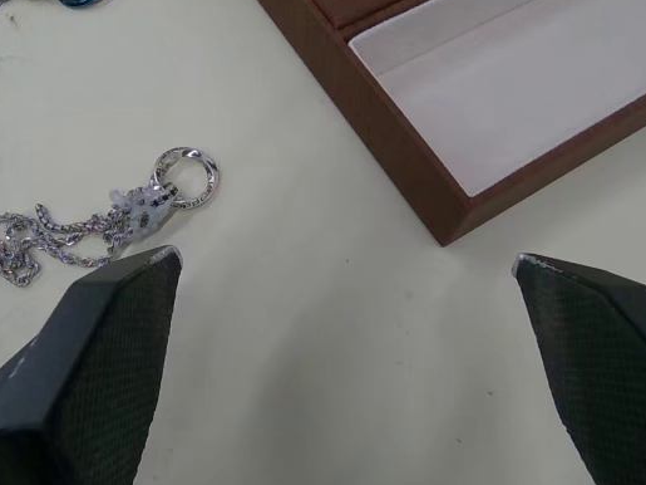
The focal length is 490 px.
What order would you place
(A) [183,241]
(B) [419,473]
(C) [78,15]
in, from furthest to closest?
(C) [78,15]
(A) [183,241]
(B) [419,473]

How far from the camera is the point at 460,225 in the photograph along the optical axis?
0.439 feet

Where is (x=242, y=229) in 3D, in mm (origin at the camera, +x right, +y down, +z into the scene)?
(-24, -4, 146)

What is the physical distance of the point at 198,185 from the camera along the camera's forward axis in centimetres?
15.2

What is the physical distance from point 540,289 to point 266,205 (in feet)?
0.269

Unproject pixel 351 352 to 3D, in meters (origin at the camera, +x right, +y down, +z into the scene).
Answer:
(0.008, 0.030, 0.134)

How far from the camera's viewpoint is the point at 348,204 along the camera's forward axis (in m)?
0.151

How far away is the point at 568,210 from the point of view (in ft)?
0.497

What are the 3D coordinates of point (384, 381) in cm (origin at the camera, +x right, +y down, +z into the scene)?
(1.6, 3.7, 13.2)

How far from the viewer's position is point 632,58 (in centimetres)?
17.4

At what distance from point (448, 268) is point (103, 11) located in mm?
155

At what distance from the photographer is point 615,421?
0.074m

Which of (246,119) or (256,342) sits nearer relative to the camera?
(256,342)

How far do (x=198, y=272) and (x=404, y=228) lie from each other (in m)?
0.062

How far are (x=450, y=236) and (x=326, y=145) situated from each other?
50 mm

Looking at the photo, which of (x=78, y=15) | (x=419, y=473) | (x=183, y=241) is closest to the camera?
(x=419, y=473)

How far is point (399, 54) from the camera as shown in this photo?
164mm

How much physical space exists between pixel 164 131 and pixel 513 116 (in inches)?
4.57

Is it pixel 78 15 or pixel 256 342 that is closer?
pixel 256 342

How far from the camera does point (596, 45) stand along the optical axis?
17.6 cm

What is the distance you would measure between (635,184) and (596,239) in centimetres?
2.5

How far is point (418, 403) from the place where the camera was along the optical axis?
0.130 meters

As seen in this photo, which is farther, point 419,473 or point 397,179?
point 397,179
